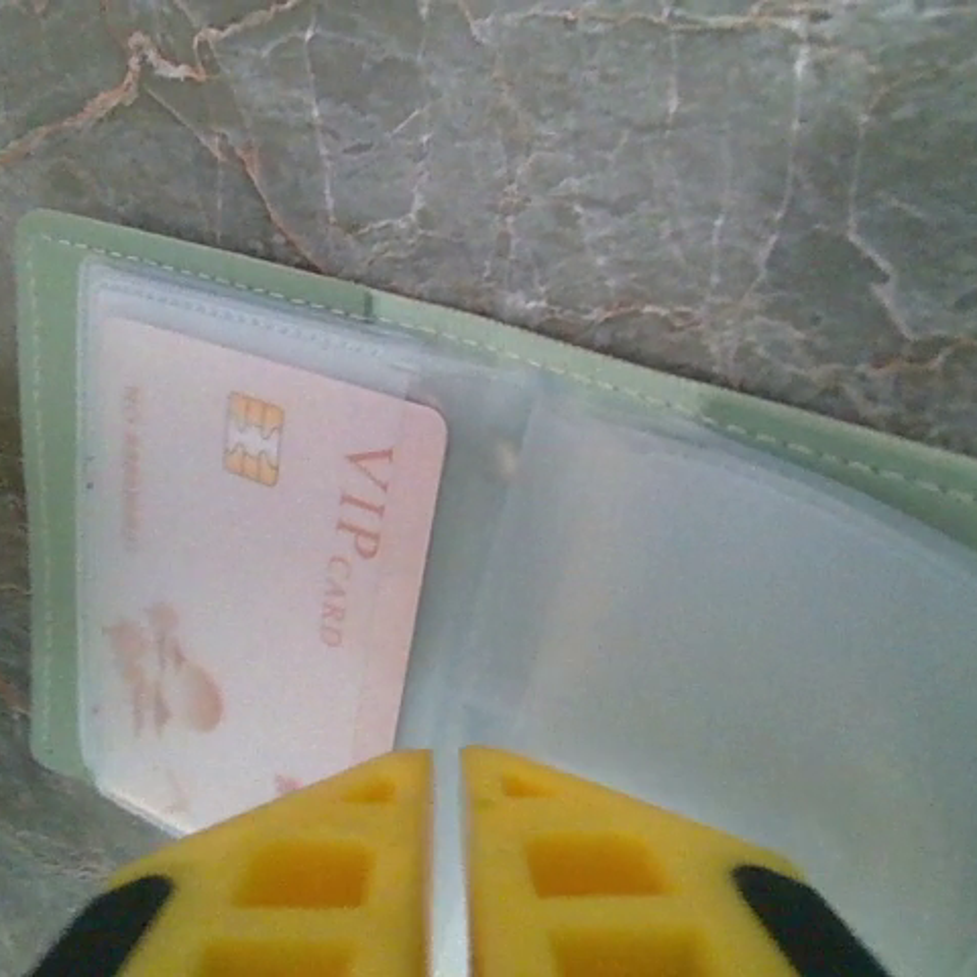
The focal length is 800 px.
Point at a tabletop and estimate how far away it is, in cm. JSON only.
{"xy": [699, 165], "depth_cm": 8.3}
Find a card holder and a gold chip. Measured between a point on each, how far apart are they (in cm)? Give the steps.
Card holder: at (53, 491), depth ≈ 14.3 cm
Gold chip: at (253, 436), depth ≈ 11.7 cm
Gap across the image ≈ 4.3 cm
Depth gap = 14.3 - 11.7 = 2.6 cm
Distance = sqrt(gap across the image^2 + depth gap^2) = sqrt(4.3^2 + 2.6^2) = 5.0 cm
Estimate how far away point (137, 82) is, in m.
0.113
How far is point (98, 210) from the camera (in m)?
0.122
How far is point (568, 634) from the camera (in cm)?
10.1
